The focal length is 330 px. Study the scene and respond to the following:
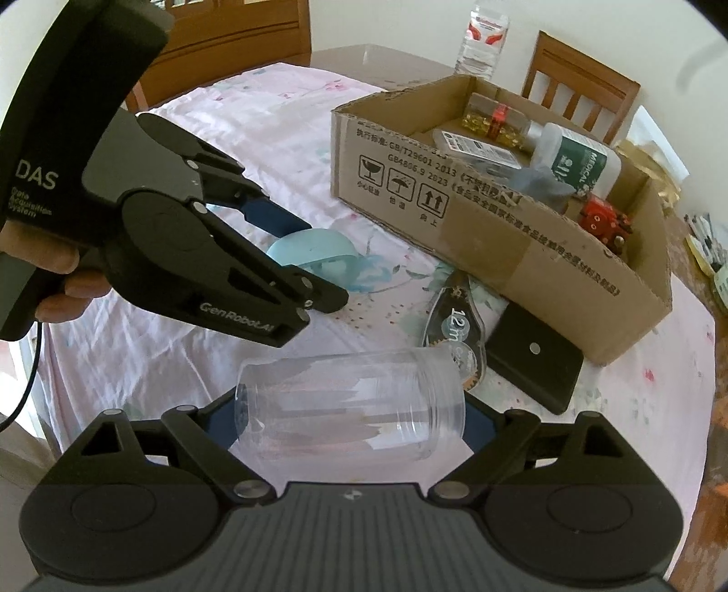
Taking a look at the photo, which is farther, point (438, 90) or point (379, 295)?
point (438, 90)

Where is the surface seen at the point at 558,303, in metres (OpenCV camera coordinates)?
(0.129, -0.006, 0.184)

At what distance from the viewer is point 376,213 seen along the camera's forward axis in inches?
9.54

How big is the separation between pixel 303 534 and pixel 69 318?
159 mm

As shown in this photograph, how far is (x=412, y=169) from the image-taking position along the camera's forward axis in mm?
194

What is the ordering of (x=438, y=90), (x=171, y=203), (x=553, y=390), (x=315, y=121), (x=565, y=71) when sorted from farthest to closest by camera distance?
(x=565, y=71), (x=315, y=121), (x=438, y=90), (x=553, y=390), (x=171, y=203)

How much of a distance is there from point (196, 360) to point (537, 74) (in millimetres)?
1289

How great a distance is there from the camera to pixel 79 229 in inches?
3.06

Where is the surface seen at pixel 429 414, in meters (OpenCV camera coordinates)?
(0.027, 0.036, 0.113)

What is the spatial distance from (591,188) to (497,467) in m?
0.331

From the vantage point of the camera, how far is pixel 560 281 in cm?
17.4

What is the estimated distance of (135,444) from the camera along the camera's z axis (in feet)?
0.206

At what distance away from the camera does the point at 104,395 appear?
16.1 centimetres

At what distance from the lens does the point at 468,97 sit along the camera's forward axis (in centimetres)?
33.1

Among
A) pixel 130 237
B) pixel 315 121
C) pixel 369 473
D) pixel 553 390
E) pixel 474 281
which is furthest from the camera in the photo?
pixel 315 121

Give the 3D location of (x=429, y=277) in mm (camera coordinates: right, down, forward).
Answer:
(52, -24, 225)

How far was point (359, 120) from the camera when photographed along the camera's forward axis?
19.2cm

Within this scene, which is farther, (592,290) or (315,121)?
(315,121)

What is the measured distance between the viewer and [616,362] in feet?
0.645

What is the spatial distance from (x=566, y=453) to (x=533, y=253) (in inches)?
5.68

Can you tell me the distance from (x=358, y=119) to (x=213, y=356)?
17.1 centimetres

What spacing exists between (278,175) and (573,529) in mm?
301

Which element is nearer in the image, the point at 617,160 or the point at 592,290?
the point at 592,290
